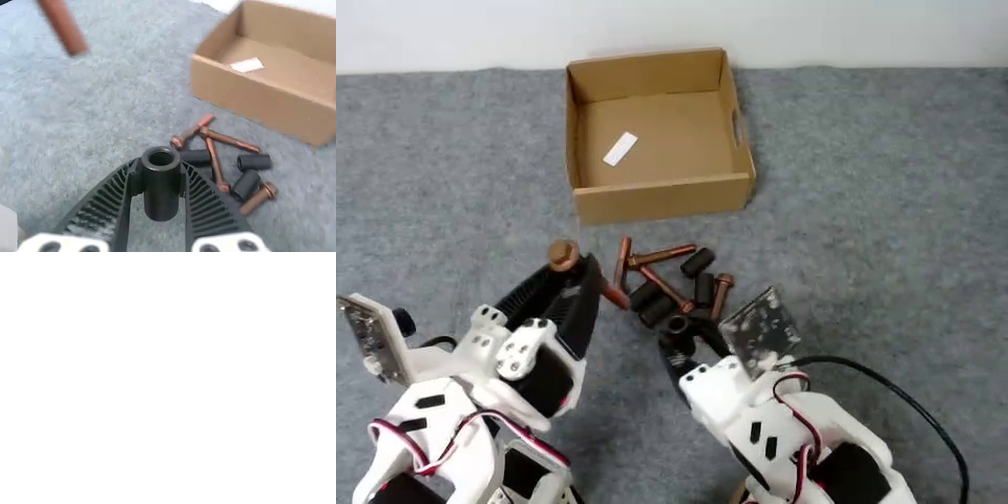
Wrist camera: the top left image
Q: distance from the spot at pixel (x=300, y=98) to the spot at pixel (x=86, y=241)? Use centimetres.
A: A string stretched from the spot at pixel (x=300, y=98) to the spot at pixel (x=86, y=241) would measure 25.3 centimetres.
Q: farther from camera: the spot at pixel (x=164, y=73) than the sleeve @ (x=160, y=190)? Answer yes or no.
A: Yes
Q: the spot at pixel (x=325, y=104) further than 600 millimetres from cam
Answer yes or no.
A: No
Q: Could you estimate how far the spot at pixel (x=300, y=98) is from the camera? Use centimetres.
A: Measured from the camera, the spot at pixel (x=300, y=98) is 25.4 centimetres away.
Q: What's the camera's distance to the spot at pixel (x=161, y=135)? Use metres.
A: The spot at pixel (x=161, y=135) sits 0.312 metres from the camera.
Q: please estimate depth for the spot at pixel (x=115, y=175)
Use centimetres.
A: The estimated depth of the spot at pixel (x=115, y=175) from the camera is 11.0 centimetres.
